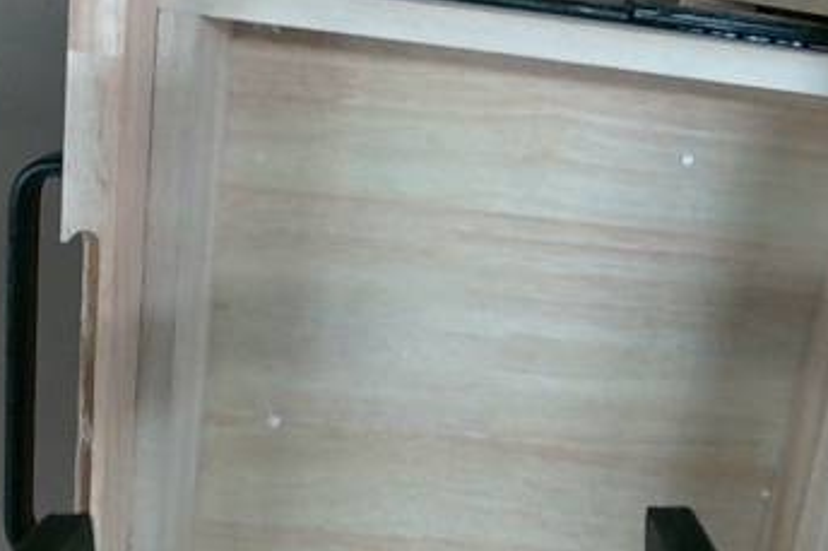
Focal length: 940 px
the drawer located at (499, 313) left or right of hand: right
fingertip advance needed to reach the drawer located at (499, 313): 8.9 inches
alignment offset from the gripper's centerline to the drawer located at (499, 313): right by 1.6 inches, then down by 1.6 inches
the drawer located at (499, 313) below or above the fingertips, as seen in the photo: above
